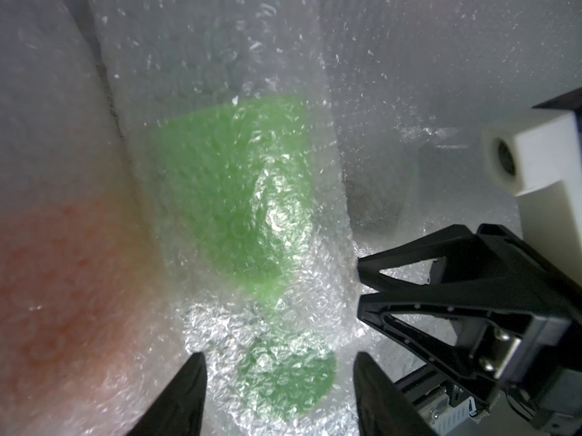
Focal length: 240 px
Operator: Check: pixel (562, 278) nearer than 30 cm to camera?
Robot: yes
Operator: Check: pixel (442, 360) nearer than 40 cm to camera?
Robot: yes
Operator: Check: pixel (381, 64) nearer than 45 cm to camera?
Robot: yes
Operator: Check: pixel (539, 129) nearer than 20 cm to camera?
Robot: yes
